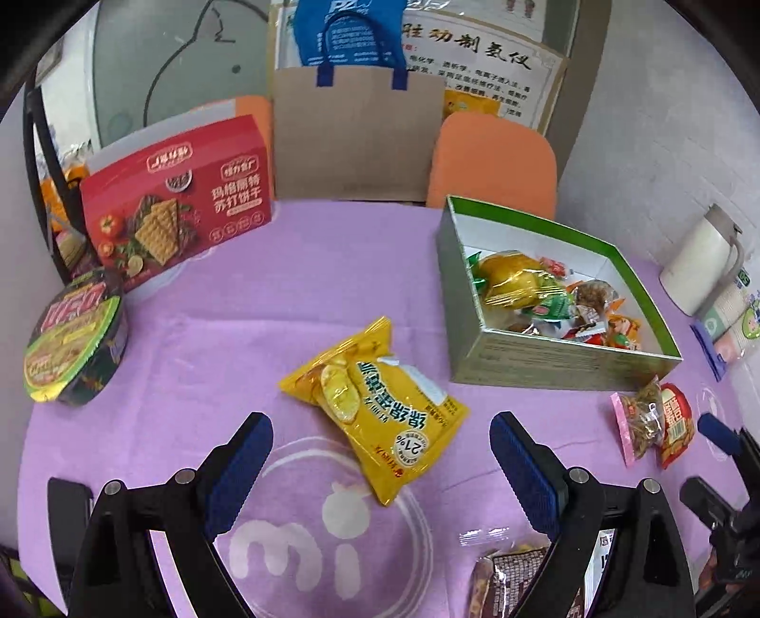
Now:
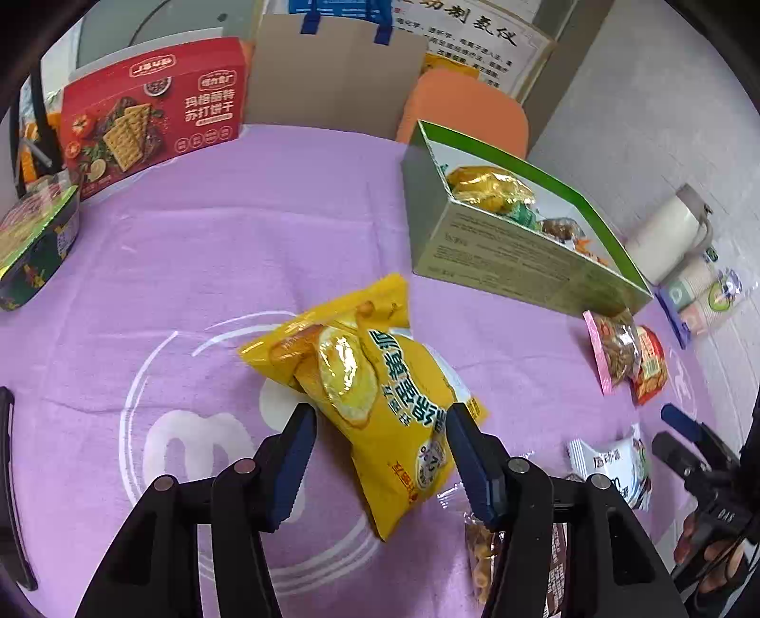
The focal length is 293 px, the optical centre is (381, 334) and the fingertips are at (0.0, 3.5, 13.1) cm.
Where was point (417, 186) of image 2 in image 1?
[451, 286]
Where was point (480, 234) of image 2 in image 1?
[512, 351]
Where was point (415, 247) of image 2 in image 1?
[452, 355]
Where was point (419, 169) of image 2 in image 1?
[452, 265]
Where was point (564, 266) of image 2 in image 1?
[592, 360]
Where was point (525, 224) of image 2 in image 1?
[558, 312]
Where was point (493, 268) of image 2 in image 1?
[525, 372]
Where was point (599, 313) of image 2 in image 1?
[628, 388]
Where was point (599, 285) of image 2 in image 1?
[627, 365]
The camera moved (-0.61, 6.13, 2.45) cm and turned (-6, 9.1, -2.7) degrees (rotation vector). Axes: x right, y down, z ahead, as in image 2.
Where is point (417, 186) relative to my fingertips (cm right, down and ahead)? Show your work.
Match in image 1: (451, 286)
Lens distortion: too large to triangulate
Depth ≈ 23.8 cm
Right of the camera ≈ 3.2 cm
Down from the camera ≈ -13.2 cm
From the fingertips = (right, down, depth) − fingertips = (3.2, -13.2, 23.8) − (0.0, 3.5, 13.1) = (3.2, -16.7, 10.7) cm
Would the fingertips close on that exact spot? no
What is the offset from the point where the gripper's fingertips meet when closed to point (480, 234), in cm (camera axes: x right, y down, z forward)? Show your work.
Match in image 1: (512, 351)
Lens distortion: too large to triangulate
Depth ≈ 18.2 cm
Right of the camera ≈ 6.7 cm
Down from the camera ≈ -6.7 cm
From the fingertips = (right, down, depth) − fingertips = (6.7, -6.7, 18.2) − (0.0, 3.5, 13.1) = (6.7, -10.2, 5.1) cm
Would the fingertips close on that exact spot? no
